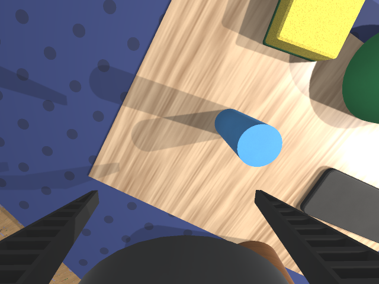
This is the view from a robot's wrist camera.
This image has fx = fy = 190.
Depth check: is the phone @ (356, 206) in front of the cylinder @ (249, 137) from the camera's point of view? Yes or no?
No
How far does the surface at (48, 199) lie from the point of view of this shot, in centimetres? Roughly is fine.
25 cm
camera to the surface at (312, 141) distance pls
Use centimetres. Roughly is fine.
25 cm
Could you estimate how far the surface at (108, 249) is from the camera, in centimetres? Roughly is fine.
28 cm
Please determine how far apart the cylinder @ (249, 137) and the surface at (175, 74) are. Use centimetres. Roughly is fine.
11 cm
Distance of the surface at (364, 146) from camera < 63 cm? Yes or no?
Yes
